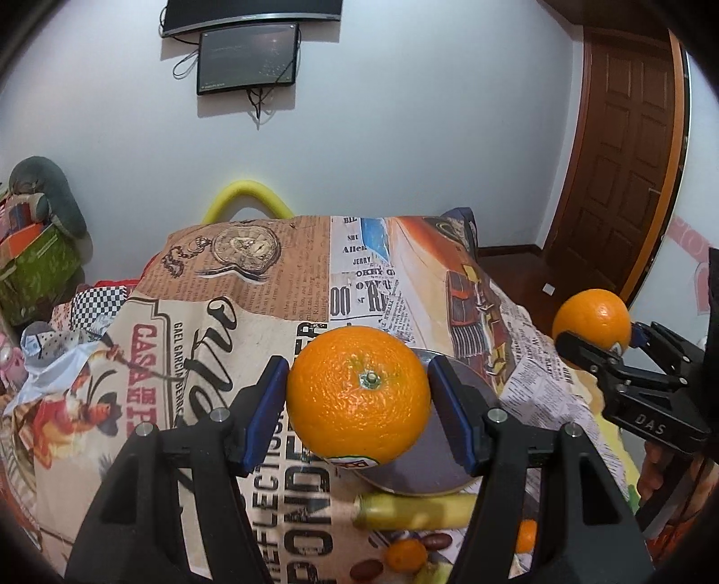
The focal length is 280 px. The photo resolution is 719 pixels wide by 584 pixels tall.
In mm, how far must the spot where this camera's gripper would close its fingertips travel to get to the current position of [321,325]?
265

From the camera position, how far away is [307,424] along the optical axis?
92mm

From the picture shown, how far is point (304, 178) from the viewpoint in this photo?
116.9 cm

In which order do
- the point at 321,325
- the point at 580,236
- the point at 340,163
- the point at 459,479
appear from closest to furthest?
the point at 459,479 < the point at 321,325 < the point at 340,163 < the point at 580,236

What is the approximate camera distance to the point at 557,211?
1672 millimetres

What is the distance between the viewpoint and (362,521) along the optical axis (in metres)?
0.16

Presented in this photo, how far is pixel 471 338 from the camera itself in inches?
15.18

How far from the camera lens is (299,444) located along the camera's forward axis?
0.24 meters

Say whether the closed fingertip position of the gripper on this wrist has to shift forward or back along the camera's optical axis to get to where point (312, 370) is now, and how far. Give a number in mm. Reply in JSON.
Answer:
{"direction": "back", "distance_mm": 31}

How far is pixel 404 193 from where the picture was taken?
137.0 centimetres

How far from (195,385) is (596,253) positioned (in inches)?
86.59

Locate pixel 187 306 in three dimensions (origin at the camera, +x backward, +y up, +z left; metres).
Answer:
(-0.345, -0.025, 0.252)

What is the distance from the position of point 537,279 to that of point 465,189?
849 millimetres

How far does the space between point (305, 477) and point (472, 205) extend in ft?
5.50

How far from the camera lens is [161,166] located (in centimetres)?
88.8

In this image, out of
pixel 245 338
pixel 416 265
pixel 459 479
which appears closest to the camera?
pixel 459 479

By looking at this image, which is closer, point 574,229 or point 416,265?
point 416,265

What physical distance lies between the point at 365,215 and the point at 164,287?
113.9 centimetres

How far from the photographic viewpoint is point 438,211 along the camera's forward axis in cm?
149.9

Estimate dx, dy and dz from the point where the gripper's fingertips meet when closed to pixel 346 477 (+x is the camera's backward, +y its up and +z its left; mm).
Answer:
(-85, -141, 13)

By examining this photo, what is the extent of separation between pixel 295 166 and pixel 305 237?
0.77 meters

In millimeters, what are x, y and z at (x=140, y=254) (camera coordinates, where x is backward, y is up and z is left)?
(-1059, 177, 1106)

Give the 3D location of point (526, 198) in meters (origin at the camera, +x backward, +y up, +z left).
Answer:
(-1.648, 0.657, -1.199)

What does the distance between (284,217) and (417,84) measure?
35.86 inches

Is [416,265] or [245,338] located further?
[416,265]

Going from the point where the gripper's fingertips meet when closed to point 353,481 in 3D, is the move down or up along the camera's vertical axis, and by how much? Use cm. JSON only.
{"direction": "down", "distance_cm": 14.4}
